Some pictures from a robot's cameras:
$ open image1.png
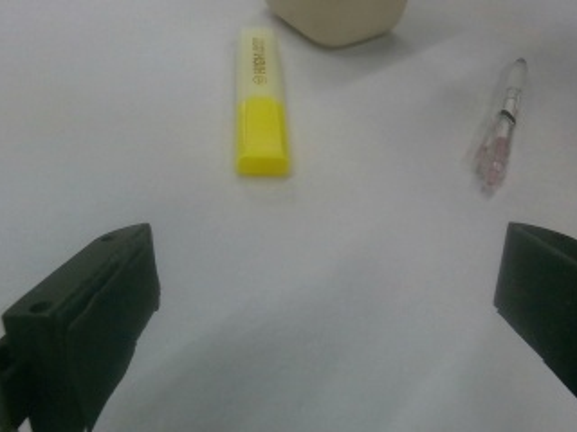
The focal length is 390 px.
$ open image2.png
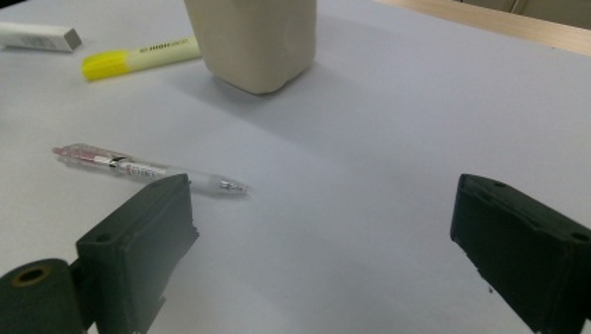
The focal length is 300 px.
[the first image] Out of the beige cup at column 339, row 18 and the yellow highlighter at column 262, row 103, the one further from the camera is the beige cup.
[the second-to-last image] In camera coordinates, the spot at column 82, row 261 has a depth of 7.5 cm.
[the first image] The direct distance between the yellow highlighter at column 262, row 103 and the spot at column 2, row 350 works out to 15.6 cm.
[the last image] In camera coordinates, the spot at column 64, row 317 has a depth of 5.4 cm.
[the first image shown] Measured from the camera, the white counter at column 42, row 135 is 18.0 cm away.
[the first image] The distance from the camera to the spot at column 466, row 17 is 32.3 cm.
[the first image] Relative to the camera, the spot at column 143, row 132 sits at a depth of 18.9 cm.
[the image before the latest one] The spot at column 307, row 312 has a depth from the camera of 14.2 cm.
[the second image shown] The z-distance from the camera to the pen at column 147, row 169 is 19.7 cm.
